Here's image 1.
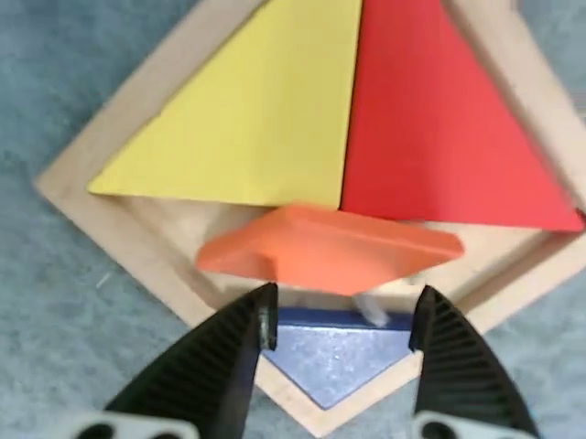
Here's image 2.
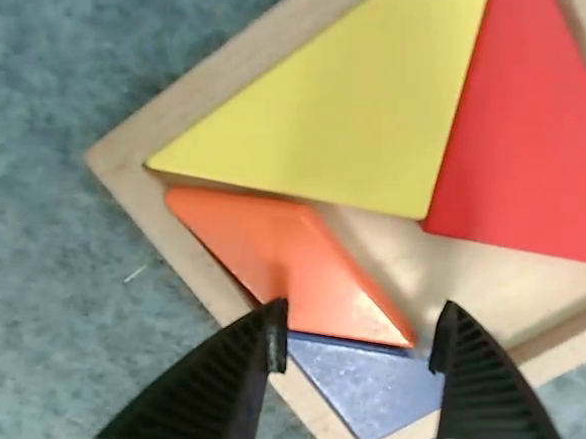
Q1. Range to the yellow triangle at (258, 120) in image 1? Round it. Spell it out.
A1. four inches

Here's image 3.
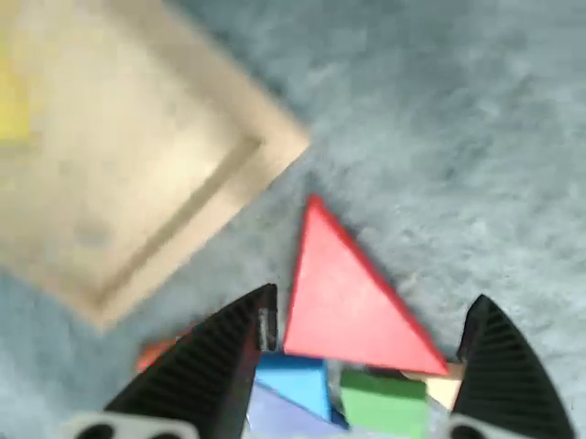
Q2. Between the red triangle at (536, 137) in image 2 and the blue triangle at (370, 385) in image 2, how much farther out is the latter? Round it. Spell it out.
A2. one inch

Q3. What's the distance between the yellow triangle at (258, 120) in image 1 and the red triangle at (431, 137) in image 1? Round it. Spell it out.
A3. two inches

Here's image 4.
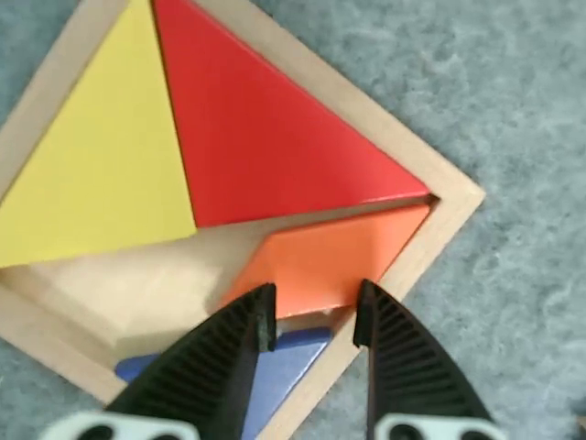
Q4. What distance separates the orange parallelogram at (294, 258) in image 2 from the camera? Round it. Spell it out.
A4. five inches

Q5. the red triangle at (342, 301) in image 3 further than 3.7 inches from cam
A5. yes

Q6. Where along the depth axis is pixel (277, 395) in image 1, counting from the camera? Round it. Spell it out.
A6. five inches

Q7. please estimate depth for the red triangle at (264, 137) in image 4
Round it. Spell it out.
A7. five inches

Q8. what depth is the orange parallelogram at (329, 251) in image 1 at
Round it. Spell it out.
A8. four inches

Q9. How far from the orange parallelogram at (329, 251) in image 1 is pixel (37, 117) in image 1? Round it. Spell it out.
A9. four inches

